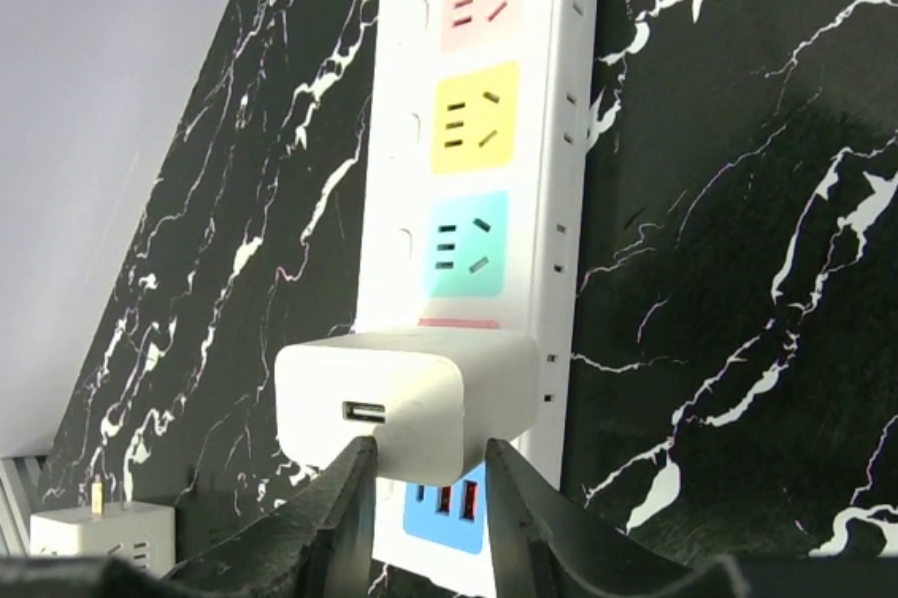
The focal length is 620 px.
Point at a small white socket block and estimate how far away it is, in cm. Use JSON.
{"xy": [134, 532], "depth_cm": 34.5}
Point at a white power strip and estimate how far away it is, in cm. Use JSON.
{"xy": [483, 64], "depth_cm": 20.5}
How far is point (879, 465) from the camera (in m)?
0.161
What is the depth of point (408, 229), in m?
0.222
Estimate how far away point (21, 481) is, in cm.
54.2
